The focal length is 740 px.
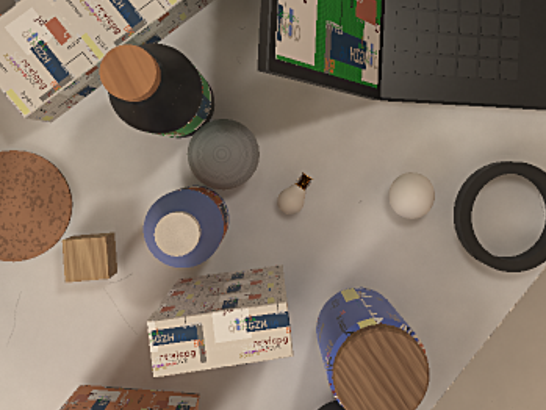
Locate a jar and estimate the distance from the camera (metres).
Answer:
(371, 357), 0.507 metres

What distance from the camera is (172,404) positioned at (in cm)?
62.7

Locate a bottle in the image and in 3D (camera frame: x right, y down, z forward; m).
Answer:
[157, 89], at (-0.066, -0.067, 0.437)

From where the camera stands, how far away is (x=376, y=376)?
508mm

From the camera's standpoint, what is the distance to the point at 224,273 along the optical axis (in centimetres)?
65.1

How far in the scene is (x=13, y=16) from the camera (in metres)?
0.571

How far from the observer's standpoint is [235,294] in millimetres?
537

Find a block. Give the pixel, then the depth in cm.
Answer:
(89, 257), 61.9 cm

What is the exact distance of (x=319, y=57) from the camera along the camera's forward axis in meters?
0.528

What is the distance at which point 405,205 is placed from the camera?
0.615 metres
